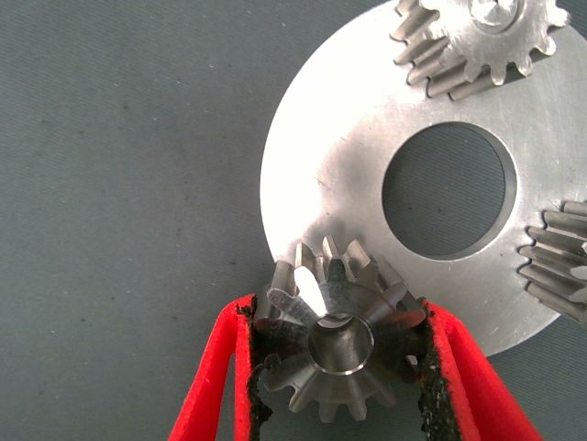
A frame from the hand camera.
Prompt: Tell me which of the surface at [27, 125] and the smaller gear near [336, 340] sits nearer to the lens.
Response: The smaller gear near [336, 340] is the nearer one.

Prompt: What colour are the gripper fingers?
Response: The gripper fingers are red with black inner pads.

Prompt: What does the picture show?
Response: A gripper with red fingers holds a metal gear over a round metal plate that has a central hole and other gears on it.

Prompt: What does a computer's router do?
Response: A router directs data between networks, such as a home network and the internet.

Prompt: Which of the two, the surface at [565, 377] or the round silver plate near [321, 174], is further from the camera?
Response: My answer is the surface at [565, 377].

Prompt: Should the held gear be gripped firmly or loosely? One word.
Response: Firmly

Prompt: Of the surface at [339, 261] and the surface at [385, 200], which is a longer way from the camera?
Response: I think the surface at [385, 200].

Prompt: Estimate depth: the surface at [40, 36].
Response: That's 12.5cm.

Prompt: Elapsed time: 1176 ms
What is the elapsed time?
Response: The elapsed time is 1176 ms.

